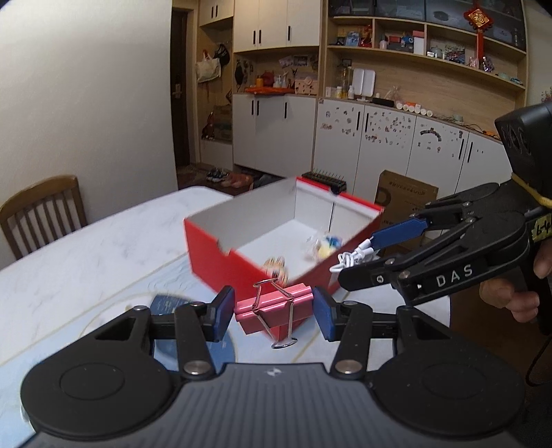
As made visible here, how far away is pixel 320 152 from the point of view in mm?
2124

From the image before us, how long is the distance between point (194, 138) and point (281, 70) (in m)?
1.42

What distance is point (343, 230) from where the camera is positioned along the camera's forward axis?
516 mm

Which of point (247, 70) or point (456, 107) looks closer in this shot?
point (456, 107)

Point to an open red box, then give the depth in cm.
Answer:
(214, 248), 34.4 cm

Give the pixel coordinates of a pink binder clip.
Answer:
(276, 305)

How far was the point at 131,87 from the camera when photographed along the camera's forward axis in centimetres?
99.4

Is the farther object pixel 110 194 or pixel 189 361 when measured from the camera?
pixel 110 194

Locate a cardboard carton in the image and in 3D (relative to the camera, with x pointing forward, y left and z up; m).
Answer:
(407, 196), at (1.642, -0.944, 0.229)

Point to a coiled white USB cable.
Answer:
(348, 258)

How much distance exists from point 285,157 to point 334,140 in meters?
0.54

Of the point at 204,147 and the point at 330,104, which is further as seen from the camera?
the point at 204,147

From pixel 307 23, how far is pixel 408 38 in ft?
2.77

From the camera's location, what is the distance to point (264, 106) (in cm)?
228.1

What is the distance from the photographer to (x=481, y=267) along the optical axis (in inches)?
3.83

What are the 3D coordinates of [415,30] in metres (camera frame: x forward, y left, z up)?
(1.310, -1.098, 1.543)

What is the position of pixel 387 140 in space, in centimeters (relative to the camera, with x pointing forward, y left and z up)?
(172.2, -85.5, 66.8)

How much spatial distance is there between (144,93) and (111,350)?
4.566ft

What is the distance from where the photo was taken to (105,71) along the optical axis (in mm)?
846

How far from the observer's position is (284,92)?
208.9cm

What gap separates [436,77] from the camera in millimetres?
1490
